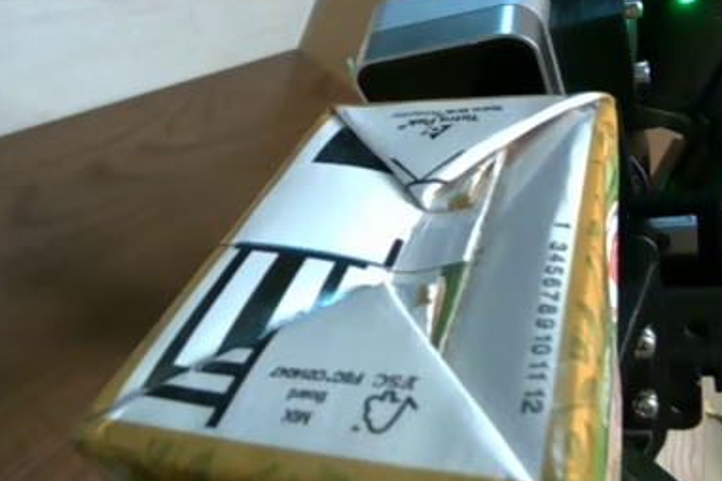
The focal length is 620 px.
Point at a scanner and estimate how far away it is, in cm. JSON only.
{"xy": [451, 36], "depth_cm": 12.6}
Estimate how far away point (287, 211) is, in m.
0.071
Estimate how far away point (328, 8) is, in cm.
95.0
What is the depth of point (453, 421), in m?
0.048
